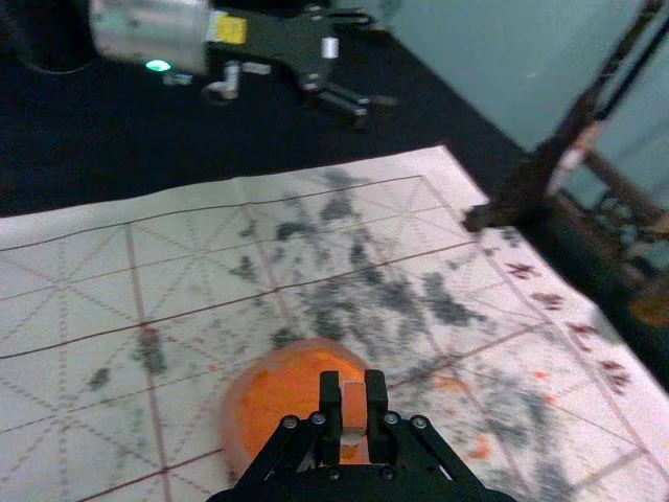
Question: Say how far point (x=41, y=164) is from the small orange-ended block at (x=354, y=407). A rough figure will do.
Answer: 386 millimeters

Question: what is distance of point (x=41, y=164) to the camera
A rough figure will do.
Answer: 377 millimeters

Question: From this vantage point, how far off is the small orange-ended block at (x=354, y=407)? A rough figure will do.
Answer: 144 millimeters

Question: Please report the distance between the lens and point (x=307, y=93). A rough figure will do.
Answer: 309 millimeters

